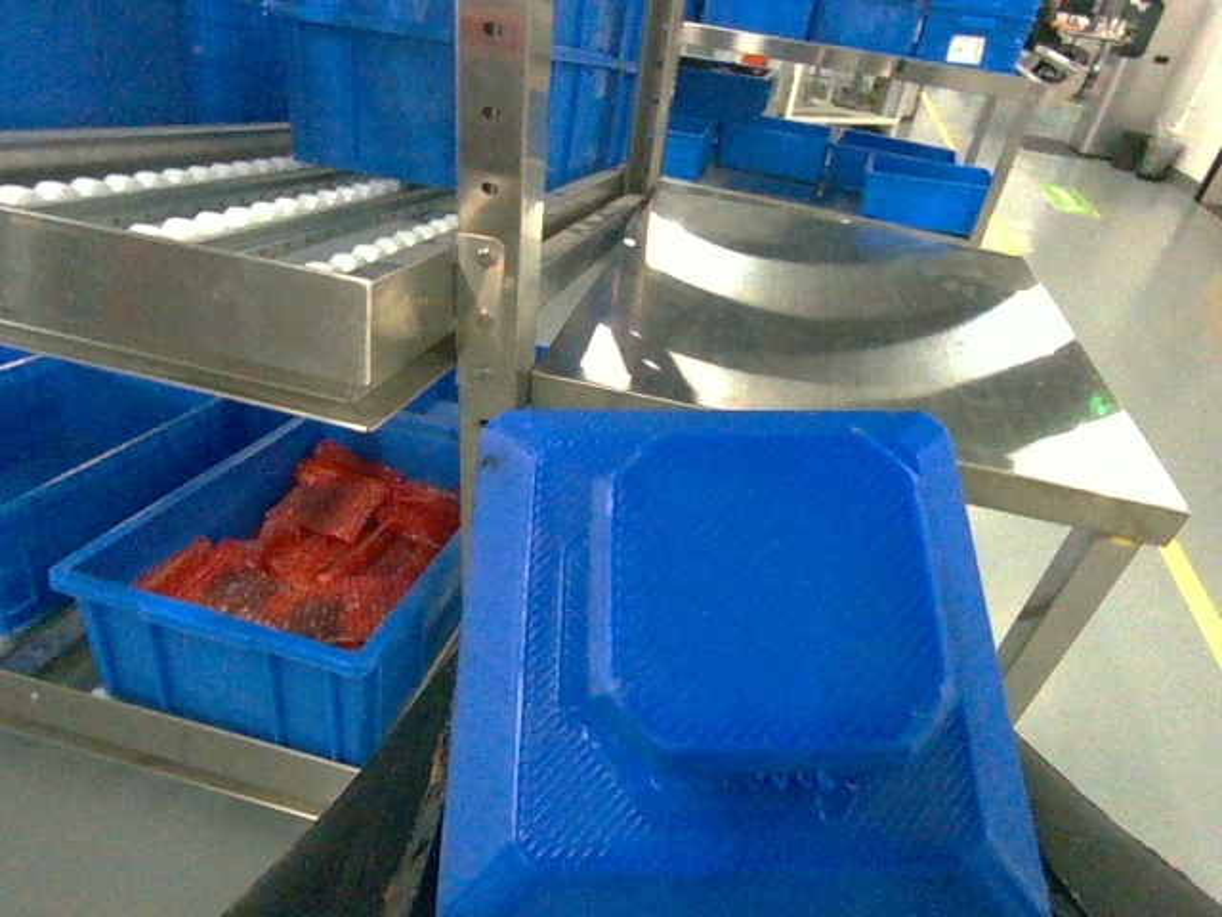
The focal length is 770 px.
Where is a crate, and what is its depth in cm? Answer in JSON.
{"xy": [228, 661], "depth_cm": 75.9}
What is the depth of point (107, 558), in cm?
80.9
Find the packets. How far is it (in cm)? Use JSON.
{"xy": [314, 556], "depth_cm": 97.4}
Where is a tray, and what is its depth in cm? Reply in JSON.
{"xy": [736, 650], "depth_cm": 6.1}
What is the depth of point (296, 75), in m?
0.886
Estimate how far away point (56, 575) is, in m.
0.759
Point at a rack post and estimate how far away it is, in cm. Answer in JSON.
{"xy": [501, 193], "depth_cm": 54.0}
